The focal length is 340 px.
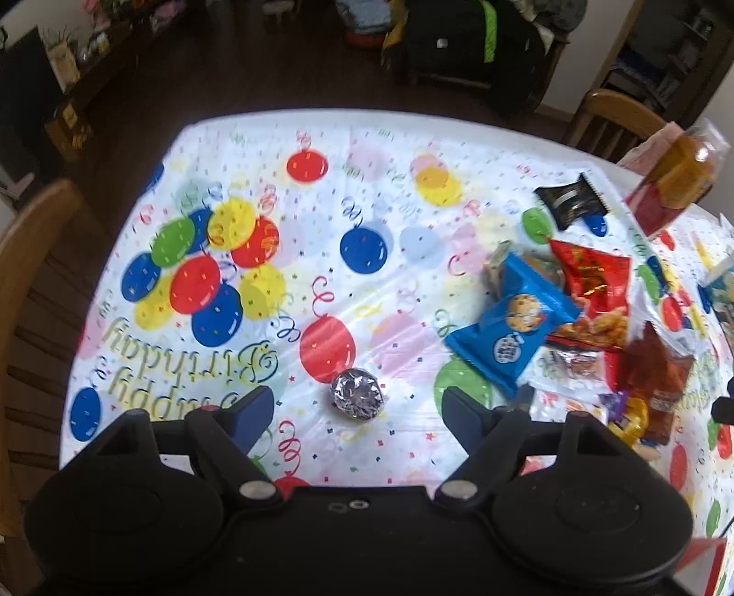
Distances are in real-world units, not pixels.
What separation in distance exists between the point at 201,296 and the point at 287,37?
2.500 m

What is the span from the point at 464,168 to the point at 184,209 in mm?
283

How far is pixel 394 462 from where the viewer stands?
211 millimetres

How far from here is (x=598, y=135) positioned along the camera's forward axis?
22.53 inches

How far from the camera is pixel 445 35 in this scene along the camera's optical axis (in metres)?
1.151

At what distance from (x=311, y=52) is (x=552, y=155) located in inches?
79.83

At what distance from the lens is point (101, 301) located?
9.34 inches

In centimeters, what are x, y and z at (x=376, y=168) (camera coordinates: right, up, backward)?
(1.6, 14.0, -31.4)

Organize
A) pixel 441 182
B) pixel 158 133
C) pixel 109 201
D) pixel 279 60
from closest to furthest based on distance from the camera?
pixel 441 182 < pixel 109 201 < pixel 158 133 < pixel 279 60

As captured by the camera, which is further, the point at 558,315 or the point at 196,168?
the point at 196,168

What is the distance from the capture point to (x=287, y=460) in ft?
0.676

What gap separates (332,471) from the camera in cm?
20.6

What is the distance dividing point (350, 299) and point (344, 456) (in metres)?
0.113

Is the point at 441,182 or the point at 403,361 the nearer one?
the point at 403,361

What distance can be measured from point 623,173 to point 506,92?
140.2cm

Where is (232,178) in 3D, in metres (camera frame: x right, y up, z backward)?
(-0.124, 0.130, -0.299)

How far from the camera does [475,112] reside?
1.492 m

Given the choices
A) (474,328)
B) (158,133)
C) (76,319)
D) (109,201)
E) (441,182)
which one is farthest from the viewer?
(158,133)

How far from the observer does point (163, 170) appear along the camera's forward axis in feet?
0.978

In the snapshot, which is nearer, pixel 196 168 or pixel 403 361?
pixel 403 361

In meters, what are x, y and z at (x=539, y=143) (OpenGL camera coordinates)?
(0.233, 0.219, -0.363)

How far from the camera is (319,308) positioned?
0.825ft

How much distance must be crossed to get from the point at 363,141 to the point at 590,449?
0.340 meters
